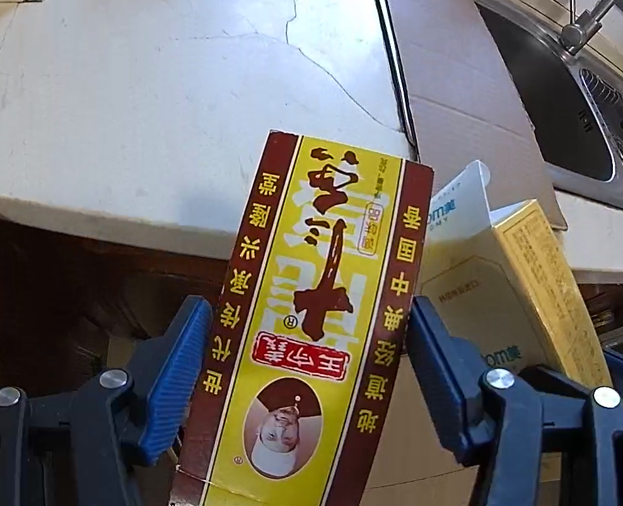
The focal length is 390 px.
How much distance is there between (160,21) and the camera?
253 mm

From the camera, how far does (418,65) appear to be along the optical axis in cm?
31.6

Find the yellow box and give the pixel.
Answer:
[539,281]

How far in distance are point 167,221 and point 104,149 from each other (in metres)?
0.061

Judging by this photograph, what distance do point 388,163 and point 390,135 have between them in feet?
0.509

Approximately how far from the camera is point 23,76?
196 mm

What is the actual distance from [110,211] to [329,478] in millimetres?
167

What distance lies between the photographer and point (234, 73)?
0.831 ft

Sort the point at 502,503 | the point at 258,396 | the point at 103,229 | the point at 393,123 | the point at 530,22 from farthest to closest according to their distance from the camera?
the point at 530,22 → the point at 393,123 → the point at 103,229 → the point at 258,396 → the point at 502,503

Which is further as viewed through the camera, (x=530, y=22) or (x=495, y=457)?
(x=530, y=22)

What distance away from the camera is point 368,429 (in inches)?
4.39

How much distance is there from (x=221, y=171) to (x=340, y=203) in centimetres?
11.3

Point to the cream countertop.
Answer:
[167, 73]

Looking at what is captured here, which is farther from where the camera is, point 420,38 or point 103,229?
point 420,38

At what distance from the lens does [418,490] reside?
0.929m

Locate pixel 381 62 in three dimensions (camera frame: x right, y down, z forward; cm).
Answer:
(6.3, -16.8, 31.3)

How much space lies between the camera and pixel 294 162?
0.135 metres

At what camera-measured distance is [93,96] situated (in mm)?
210

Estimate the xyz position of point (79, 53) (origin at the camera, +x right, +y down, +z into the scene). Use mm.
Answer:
(-169, -137, 218)
